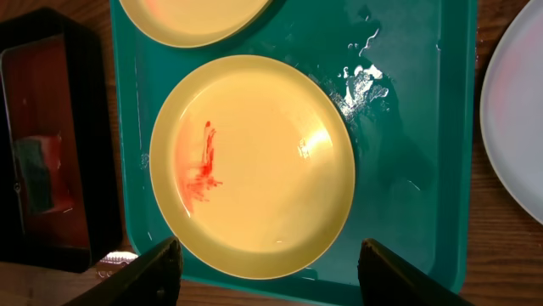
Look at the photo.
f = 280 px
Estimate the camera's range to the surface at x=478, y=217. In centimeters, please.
Along the camera's viewing axis, the surface at x=478, y=217 is 19.0 cm out.
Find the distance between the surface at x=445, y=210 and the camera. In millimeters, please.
Seen from the camera, the surface at x=445, y=210 lies at a depth of 192 mm.
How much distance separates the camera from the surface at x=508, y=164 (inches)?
Measured from the camera, the surface at x=508, y=164 is 6.9 in away.
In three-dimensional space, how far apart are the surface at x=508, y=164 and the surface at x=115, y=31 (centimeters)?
The direct distance between the surface at x=508, y=164 and the surface at x=115, y=31 works out to 34.2 cm.
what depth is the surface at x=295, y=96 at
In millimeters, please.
Seen from the camera, the surface at x=295, y=96 lies at a depth of 222 mm.
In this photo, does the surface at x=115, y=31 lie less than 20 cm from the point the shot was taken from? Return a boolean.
False
